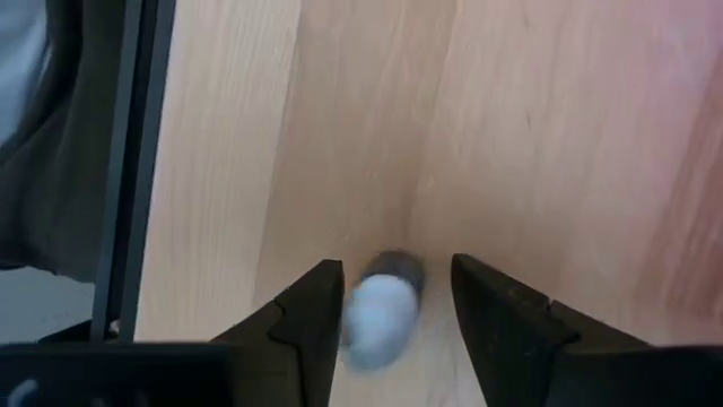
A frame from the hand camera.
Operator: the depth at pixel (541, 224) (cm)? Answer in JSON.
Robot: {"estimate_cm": 11.1}
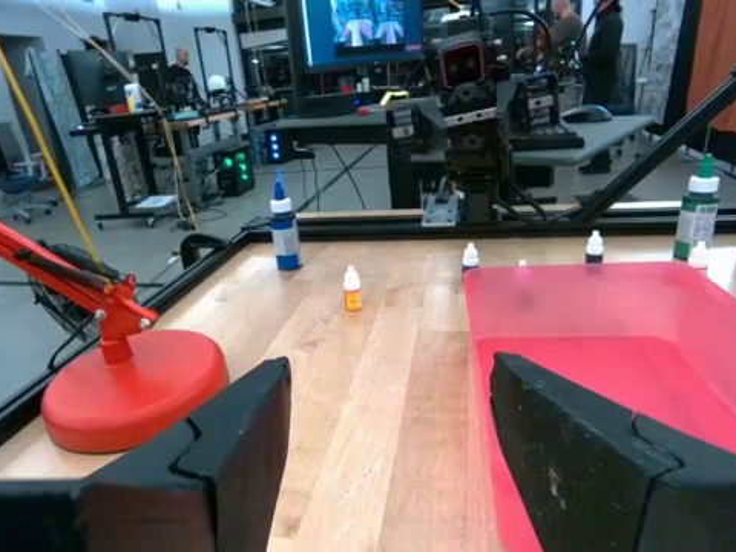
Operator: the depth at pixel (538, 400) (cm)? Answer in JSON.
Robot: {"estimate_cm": 8.5}
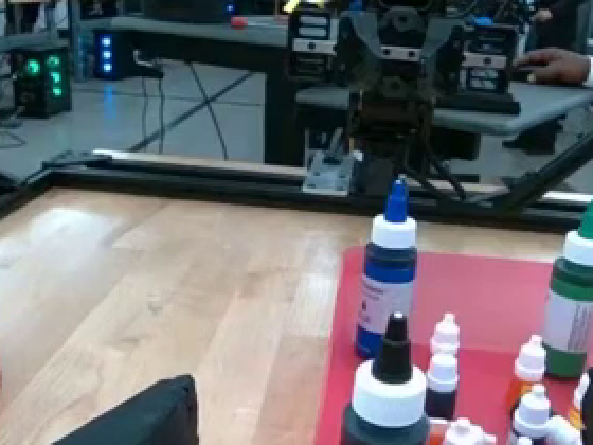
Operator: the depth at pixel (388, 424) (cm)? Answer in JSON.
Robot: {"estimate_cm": 24.6}
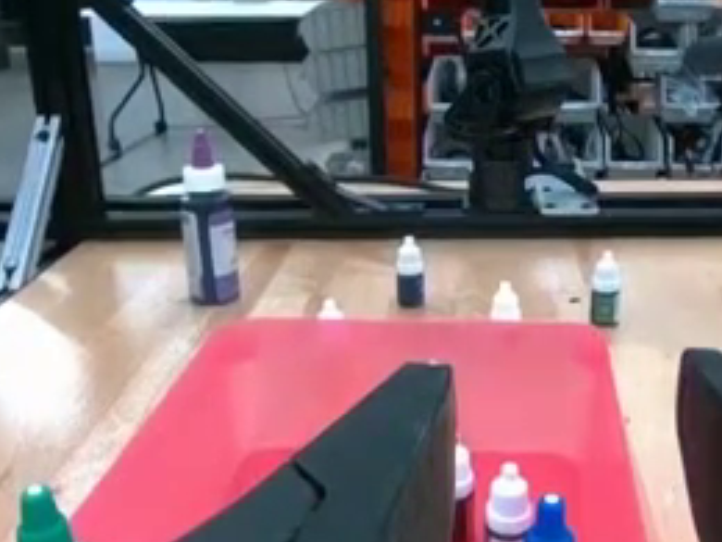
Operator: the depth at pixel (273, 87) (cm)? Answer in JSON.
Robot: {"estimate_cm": 339.2}
